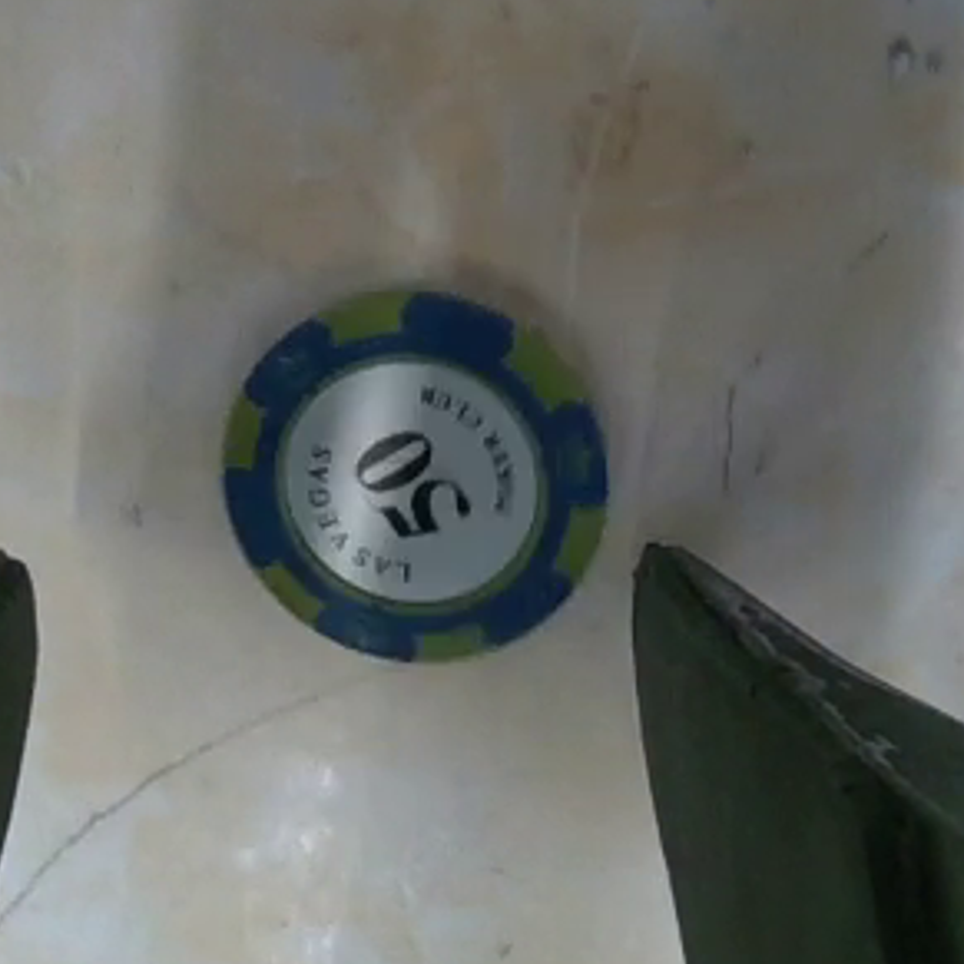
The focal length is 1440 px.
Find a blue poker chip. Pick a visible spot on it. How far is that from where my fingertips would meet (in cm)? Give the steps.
Where the fingertips would meet: at (333, 578), depth ≈ 14.9 cm
Blue poker chip: at (415, 438), depth ≈ 14.9 cm
Forward = object depth - fingertip depth = 14.9 - 14.9 = 0.0 cm
Right of the fingertips ≈ 0.8 cm
Down from the fingertips ≈ -1.4 cm
Straight-line distance = sqrt(forward^2 + right^2 + down^2) = sqrt(0.0^2 + 0.8^2 + (-1.4)^2) = 1.6 cm
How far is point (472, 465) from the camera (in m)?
0.149
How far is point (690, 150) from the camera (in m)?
0.132
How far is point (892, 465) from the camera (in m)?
0.140
